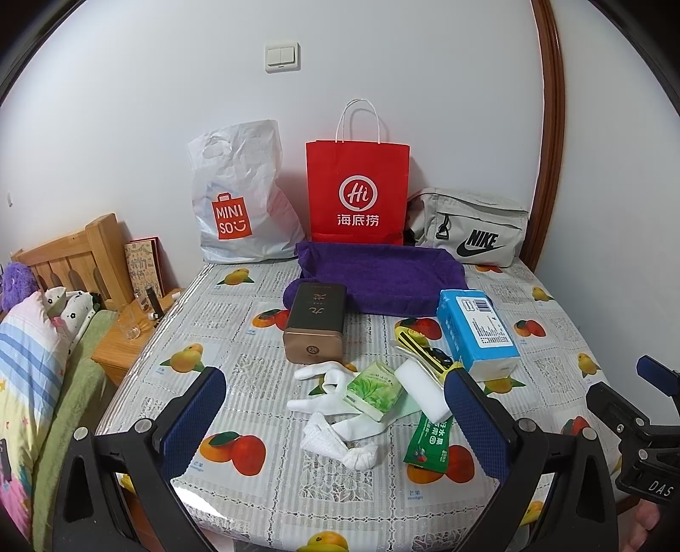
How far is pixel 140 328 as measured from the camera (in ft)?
2.12

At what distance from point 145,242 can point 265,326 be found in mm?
641

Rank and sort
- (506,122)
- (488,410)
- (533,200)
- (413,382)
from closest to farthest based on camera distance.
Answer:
1. (488,410)
2. (413,382)
3. (506,122)
4. (533,200)

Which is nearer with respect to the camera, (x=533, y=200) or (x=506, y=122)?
(x=506, y=122)

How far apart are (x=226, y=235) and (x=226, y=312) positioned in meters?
0.18

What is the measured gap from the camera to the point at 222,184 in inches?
18.31

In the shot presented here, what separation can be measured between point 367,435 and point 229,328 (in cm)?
28.8

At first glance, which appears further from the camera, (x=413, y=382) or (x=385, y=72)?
(x=385, y=72)

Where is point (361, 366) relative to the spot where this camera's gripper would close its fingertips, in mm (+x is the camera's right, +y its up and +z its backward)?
(37, -69, -237)

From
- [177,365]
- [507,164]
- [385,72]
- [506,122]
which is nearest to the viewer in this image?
[177,365]

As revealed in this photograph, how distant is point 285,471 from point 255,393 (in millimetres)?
116

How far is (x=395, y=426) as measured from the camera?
286mm

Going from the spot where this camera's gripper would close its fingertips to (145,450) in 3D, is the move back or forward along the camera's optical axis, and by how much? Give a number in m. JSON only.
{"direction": "back", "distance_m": 0.081}

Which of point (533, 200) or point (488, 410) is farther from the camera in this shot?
point (533, 200)

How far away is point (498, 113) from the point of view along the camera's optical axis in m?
0.50

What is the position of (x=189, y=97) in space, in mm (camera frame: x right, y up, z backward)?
(-414, 559, -489)

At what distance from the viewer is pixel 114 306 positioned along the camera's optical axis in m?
0.75

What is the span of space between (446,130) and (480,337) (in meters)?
0.56

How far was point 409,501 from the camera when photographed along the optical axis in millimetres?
205

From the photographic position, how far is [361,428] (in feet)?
0.89

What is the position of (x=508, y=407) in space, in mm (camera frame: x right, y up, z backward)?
(245, -160, -287)

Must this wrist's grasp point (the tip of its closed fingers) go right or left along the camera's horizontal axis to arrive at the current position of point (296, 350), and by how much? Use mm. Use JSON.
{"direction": "left", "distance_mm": 55}

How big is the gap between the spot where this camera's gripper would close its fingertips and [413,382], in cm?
17.7

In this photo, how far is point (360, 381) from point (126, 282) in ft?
3.05

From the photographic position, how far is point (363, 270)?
0.58m

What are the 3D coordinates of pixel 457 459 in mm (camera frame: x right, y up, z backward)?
(145, -195, -241)

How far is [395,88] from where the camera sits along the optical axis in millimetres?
501
